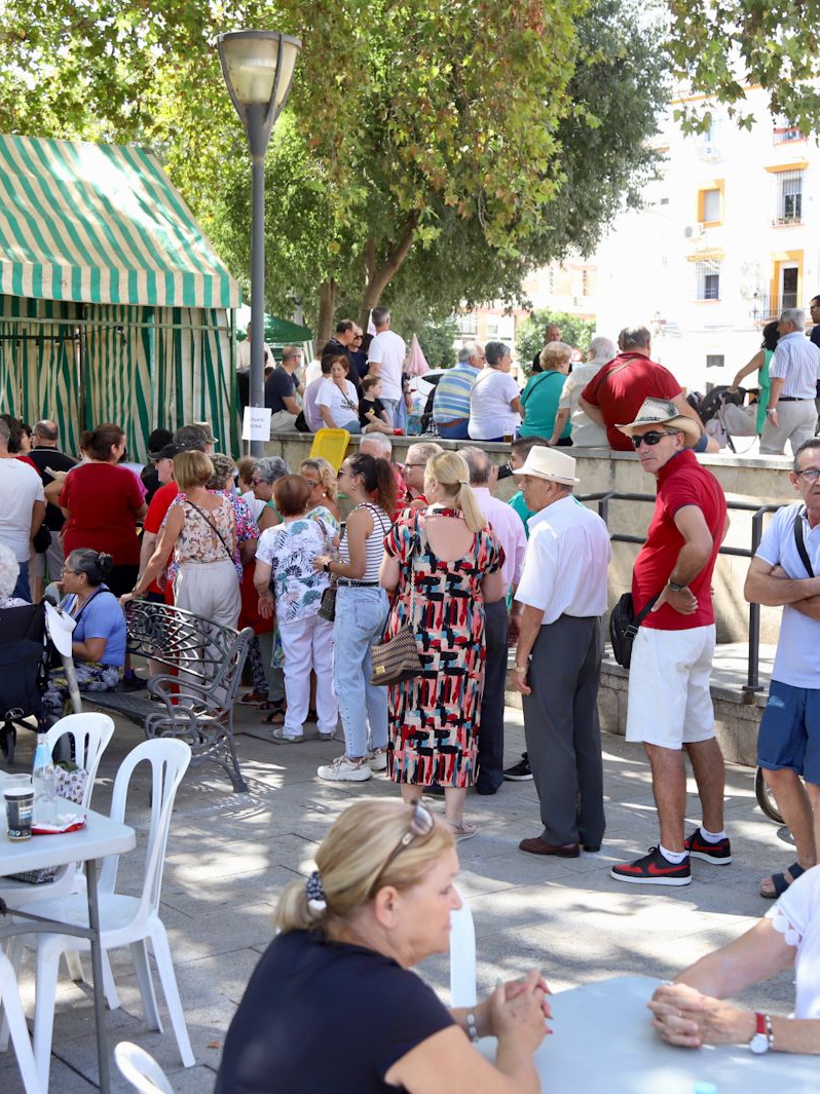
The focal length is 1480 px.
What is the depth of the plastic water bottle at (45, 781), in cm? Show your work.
Edges: (45, 734), (45, 825)
Physical size ≈ 26.8 cm
Size in the image = 825 - 734 = 91 px
Distance = focal length · physical size / size in the image = 1480 · 26.8 / 91 = 435.9 cm
